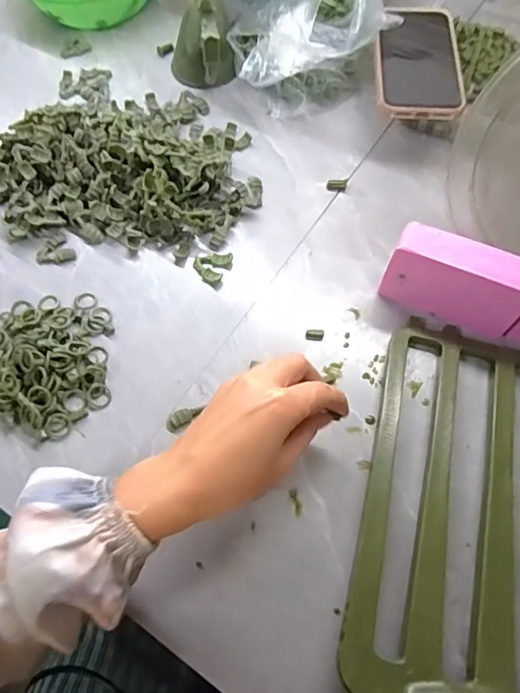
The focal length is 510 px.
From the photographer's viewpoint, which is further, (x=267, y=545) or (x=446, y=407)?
(x=446, y=407)

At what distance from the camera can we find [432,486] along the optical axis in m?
0.37

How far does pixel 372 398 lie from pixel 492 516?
120 millimetres

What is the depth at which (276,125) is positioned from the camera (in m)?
0.57

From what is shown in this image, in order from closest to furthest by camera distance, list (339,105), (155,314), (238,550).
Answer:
(238,550)
(155,314)
(339,105)

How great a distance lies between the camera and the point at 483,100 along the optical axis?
1.293 ft

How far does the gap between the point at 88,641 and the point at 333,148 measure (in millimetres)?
557

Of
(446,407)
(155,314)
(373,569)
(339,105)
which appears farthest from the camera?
(339,105)

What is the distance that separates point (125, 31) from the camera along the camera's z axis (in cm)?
64.5

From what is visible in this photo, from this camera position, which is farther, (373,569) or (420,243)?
(420,243)

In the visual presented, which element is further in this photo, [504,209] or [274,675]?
[504,209]

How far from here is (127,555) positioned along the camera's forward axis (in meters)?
0.28

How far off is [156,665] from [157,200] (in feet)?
1.42

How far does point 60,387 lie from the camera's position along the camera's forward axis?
16.22 inches

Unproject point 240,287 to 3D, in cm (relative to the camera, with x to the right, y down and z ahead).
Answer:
(-2.0, -5.4, 47.2)

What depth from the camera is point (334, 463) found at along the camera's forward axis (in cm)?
40.1

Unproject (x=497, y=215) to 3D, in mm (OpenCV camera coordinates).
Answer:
(201, -111, 459)

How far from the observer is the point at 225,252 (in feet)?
1.60

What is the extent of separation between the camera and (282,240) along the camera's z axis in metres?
0.50

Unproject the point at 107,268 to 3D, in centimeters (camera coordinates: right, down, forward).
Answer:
(-14.7, -7.4, 47.8)

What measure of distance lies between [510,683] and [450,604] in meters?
0.06

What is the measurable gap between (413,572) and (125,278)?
1.114 ft

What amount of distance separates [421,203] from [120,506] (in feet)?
1.34
